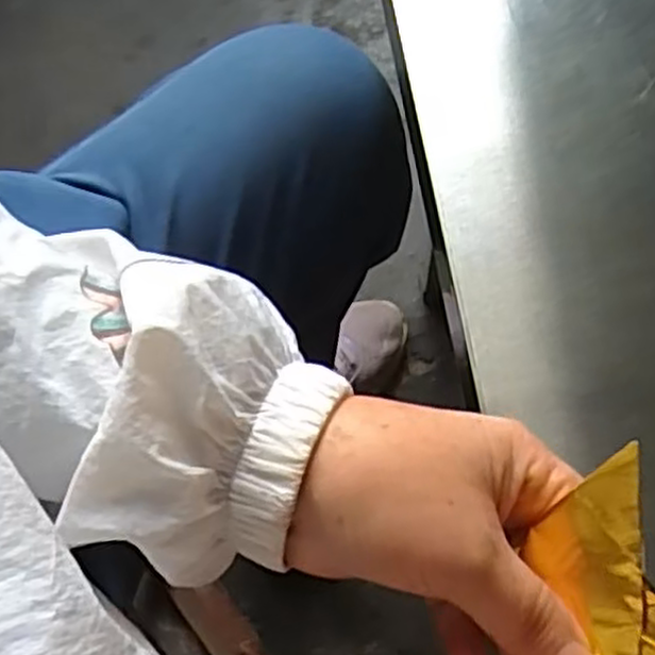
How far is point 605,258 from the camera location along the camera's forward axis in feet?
1.060

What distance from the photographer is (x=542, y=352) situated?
31.5cm

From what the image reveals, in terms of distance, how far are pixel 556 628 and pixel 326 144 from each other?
0.255 m

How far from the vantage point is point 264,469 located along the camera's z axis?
225mm

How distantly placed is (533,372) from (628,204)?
0.288ft

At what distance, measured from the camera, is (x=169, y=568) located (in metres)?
0.234

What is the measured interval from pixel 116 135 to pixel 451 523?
28.3cm

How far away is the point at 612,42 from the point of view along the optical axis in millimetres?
356

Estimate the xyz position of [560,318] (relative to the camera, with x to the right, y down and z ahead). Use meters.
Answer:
(0.097, -0.004, 0.319)

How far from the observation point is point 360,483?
0.723 ft

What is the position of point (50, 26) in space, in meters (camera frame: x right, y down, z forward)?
(-0.376, -0.413, 1.053)

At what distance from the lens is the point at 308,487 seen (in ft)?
0.737

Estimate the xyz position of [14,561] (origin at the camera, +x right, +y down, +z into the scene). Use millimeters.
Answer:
(-71, 53, 186)

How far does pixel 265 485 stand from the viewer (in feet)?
0.737

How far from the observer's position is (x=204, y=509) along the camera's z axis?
226 millimetres
